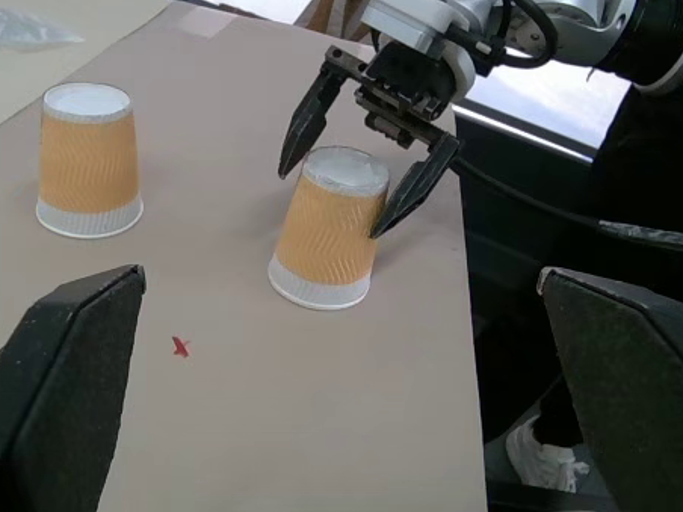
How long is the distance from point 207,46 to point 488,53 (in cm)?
44.7

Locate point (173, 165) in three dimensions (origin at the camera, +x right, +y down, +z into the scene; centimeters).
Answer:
(-13.4, -7.2, 46.6)

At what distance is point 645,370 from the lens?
0.078m

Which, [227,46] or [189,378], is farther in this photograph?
[227,46]

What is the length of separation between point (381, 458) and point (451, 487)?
35 millimetres

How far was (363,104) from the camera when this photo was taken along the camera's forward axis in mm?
392

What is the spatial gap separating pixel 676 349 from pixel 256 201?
1.292 ft

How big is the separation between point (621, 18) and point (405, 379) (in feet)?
0.865

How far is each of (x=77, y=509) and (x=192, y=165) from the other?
0.422 m

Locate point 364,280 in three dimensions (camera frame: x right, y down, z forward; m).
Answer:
(0.014, 0.015, 0.385)

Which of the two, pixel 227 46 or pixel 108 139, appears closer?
pixel 108 139

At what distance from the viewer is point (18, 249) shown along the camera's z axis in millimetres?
349

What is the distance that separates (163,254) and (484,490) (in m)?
0.231

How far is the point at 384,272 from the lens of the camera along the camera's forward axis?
1.365 ft

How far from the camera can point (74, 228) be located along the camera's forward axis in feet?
1.210

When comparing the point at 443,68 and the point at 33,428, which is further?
the point at 443,68

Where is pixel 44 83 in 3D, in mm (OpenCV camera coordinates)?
(-276, -161, 531)

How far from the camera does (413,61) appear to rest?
0.351 meters

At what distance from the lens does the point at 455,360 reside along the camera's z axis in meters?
0.362

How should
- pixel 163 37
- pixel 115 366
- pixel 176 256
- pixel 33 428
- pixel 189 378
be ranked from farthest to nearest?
pixel 163 37, pixel 176 256, pixel 189 378, pixel 115 366, pixel 33 428

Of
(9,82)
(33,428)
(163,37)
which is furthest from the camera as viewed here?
(163,37)

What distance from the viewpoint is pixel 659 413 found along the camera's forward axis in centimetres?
7.6

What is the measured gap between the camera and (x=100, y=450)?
7.8cm
